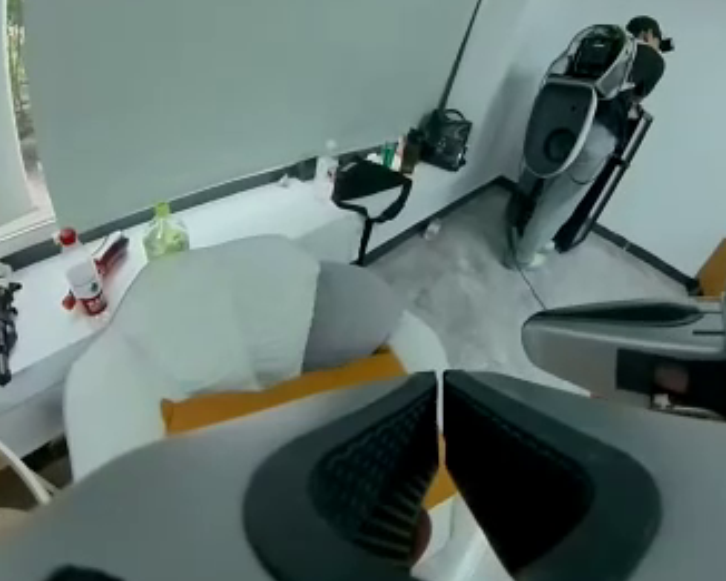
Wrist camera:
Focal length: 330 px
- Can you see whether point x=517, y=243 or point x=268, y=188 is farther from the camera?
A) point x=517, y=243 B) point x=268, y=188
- A) point x=517, y=243
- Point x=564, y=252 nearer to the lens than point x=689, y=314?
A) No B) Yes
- A) No
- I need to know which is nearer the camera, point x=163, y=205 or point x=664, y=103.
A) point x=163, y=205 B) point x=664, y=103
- A) point x=163, y=205
